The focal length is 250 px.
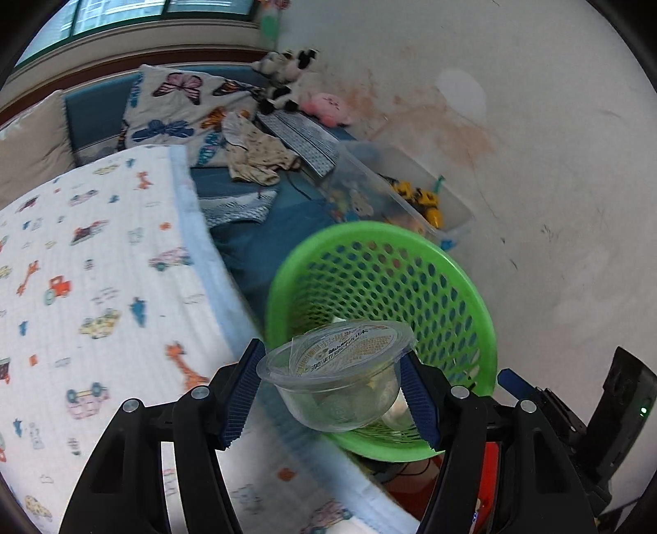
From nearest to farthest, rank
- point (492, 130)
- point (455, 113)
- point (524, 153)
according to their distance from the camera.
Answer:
point (524, 153), point (492, 130), point (455, 113)

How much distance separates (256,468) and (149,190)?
0.355 metres

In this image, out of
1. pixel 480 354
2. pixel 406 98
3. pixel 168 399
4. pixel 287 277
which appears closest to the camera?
pixel 168 399

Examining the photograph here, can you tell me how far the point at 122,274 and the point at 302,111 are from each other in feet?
3.391

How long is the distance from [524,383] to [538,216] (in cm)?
67.5

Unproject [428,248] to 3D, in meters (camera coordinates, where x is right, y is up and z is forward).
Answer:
(0.135, 0.042, 0.319)

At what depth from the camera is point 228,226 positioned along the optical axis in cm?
67.5

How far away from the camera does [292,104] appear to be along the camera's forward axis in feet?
2.957

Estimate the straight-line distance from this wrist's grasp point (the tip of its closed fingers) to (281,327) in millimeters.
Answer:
82

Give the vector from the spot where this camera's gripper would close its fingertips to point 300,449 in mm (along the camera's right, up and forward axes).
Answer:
(-21, -103, 40)

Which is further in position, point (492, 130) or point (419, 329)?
point (492, 130)

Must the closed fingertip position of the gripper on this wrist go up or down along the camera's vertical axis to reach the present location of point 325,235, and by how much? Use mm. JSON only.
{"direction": "up", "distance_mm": 82}

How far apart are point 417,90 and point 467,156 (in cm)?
31.3

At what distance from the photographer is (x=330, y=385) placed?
0.292 feet

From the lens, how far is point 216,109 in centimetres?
78.6

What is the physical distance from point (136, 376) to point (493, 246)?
3.069 feet

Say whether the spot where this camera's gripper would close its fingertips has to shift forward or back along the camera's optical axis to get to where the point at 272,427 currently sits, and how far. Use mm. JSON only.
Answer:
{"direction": "forward", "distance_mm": 45}

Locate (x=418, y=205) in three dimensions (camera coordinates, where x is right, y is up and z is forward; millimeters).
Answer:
(289, 235, 743)

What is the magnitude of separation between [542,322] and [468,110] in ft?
2.501

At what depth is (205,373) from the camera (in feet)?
0.598

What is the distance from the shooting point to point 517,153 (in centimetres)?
54.0

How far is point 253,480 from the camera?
0.472 feet

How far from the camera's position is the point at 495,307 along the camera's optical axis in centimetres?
77.3

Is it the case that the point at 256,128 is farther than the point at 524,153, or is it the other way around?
the point at 256,128

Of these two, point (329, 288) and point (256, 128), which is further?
point (256, 128)

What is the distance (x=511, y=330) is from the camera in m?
0.743

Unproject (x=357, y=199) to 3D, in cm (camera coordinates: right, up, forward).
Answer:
(9.1, 24.1, 73.0)
